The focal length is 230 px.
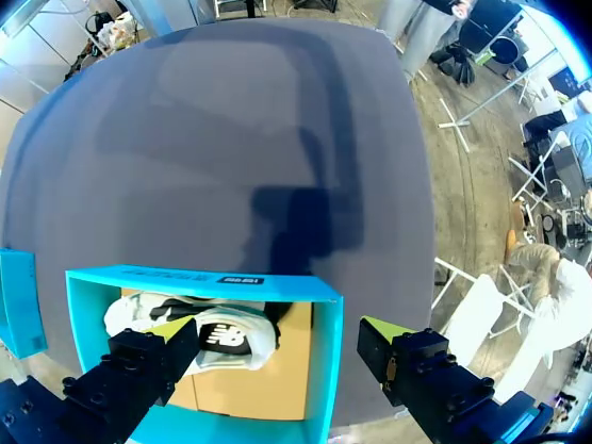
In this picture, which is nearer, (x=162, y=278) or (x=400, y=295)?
(x=162, y=278)

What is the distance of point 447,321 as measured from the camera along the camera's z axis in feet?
3.79

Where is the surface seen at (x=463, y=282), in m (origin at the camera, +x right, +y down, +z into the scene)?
(1.166, 0.390, 1.192)

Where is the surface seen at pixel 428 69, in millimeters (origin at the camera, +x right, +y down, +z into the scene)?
(1185, -1345, 1379)

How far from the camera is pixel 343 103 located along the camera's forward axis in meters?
0.39

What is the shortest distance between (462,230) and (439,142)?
625 millimetres

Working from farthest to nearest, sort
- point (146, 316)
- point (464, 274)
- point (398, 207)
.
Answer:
point (464, 274), point (398, 207), point (146, 316)

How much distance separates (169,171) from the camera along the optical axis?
13.87 inches

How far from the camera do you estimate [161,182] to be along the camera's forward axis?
13.73 inches

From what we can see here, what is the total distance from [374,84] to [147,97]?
0.50 meters

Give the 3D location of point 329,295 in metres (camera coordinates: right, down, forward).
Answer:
(0.034, 0.073, 0.214)

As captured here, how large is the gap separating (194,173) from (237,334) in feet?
0.90

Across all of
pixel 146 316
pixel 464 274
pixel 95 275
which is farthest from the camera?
pixel 464 274

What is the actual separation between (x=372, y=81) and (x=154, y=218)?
0.52 metres

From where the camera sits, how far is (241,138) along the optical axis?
0.37 metres

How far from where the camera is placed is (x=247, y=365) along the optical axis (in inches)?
8.83

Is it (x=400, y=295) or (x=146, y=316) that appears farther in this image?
(x=400, y=295)

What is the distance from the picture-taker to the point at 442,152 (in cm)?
127.5

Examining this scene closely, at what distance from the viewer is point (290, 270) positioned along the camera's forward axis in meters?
0.35

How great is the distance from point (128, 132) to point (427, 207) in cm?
63.0

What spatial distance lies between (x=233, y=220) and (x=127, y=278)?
188mm

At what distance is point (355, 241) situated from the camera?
1.188ft
